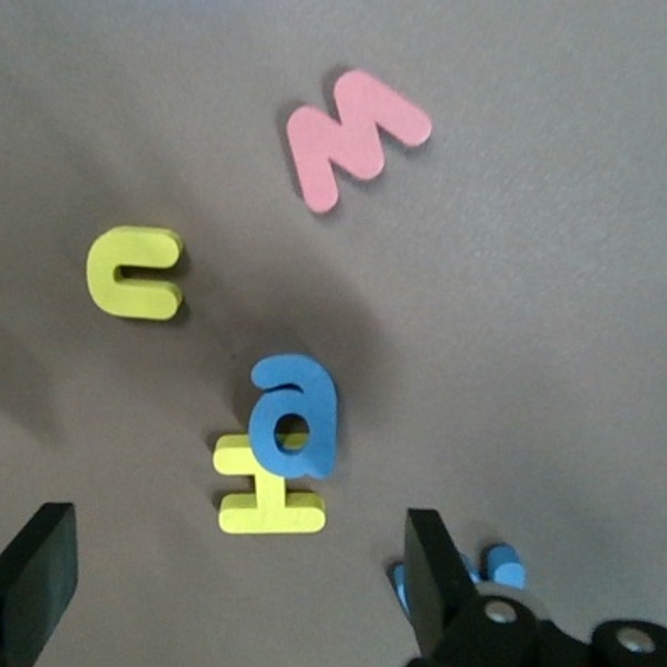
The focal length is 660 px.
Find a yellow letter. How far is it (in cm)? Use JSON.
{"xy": [267, 490], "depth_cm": 19.0}
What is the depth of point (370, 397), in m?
0.188
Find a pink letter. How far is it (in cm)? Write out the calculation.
Position in the image: (352, 135)
Endpoints: (295, 170), (401, 95)
Size in the image = √((401 - 295)² + (170 - 95)²) = 130 px
Real size ≈ 3.1 cm
Depth = focal length × real size / size in the image = 660 × 3.1 / 130 = 15.7 cm
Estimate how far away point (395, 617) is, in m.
0.211
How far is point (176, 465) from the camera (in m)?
0.197
